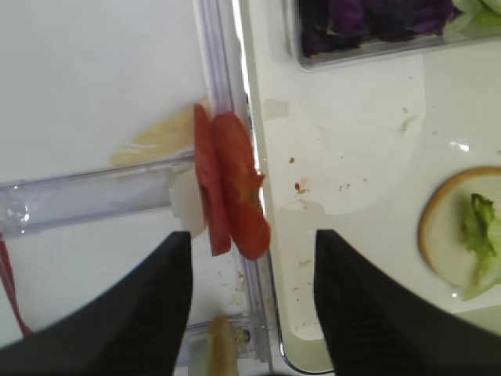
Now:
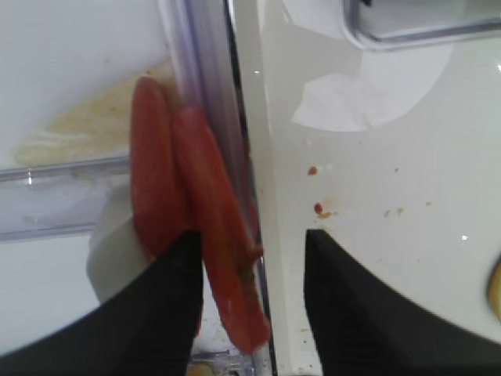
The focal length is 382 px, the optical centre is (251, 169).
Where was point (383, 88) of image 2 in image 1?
[326, 107]
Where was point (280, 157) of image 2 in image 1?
[271, 152]
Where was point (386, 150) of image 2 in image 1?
[333, 144]
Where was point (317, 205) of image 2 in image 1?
[296, 184]
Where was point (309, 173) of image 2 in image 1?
[290, 162]
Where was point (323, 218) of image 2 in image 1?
[301, 194]
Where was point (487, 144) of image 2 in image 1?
[391, 138]
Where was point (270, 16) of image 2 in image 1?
[261, 71]
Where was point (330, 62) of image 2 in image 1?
[295, 94]
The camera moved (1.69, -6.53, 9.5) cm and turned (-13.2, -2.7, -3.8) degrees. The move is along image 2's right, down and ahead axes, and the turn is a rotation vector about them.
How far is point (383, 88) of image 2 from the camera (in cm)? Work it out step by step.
Same point in image 1: (326, 107)
Lens distortion: small
Without the rotation = (326, 107) rotated by (13.2, 2.7, 3.8) degrees = (358, 17)
Parallax in y = 17 - 88 = -71 px
Pixels from centre = 17 - 169 = -152 px
Depth = (focal length · move down - pixels from centre · move ahead) / parallax = (382 · (-6.53) - (-152) · 9.5) / (-71) = (-2494.46 - (-1444)) / (-71) = -1050.46 / (-71) = 14.8 cm
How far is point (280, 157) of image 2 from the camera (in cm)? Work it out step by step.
Same point in image 1: (271, 152)
Lens distortion: small
Without the rotation = (271, 152) rotated by (13.2, 2.7, 3.8) degrees = (294, 63)
Parallax in y = 63 - 157 = -94 px
Pixels from centre = 63 - 169 = -106 px
Depth = (focal length · move down - pixels from centre · move ahead) / parallax = (382 · (-6.53) - (-106) · 9.5) / (-94) = (-2494.46 - (-1007)) / (-94) = -1487.46 / (-94) = 15.8 cm
